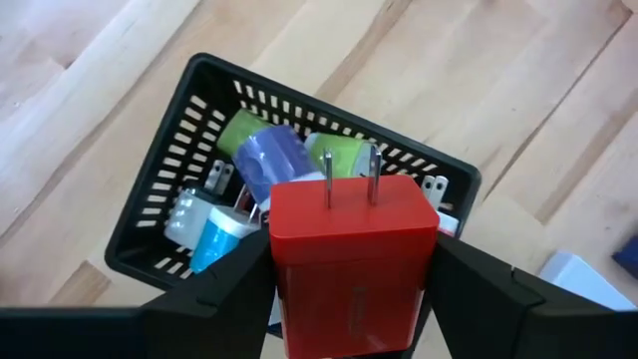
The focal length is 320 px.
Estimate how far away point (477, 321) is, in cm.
7.3
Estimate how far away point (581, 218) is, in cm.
21.5
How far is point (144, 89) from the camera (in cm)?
20.5
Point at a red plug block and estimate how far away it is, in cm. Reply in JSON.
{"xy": [353, 243], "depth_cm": 8.2}
